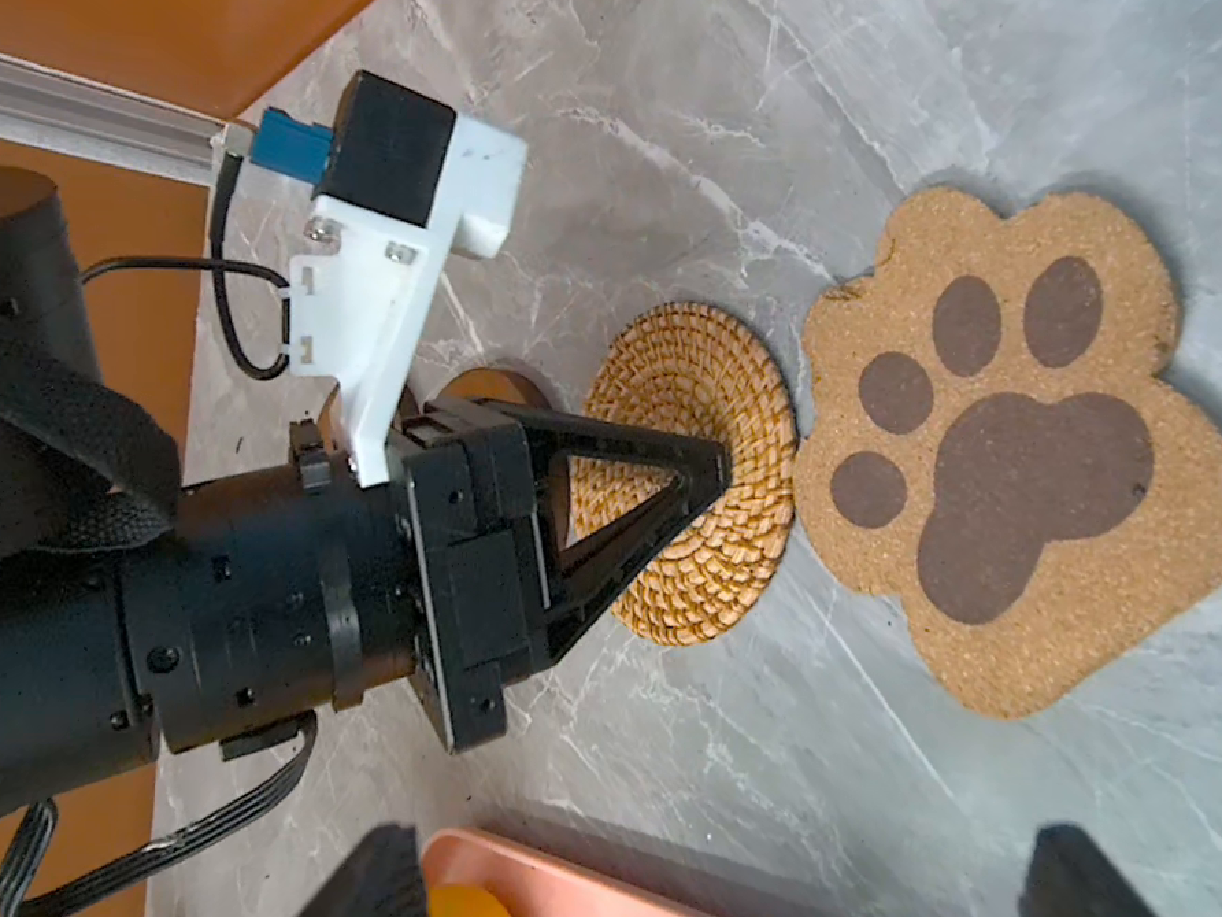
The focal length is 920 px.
Question: What gripper opening do I need for the paw coaster at pixel (1019, 488)? (in millimeters) Number only.
Answer: 111

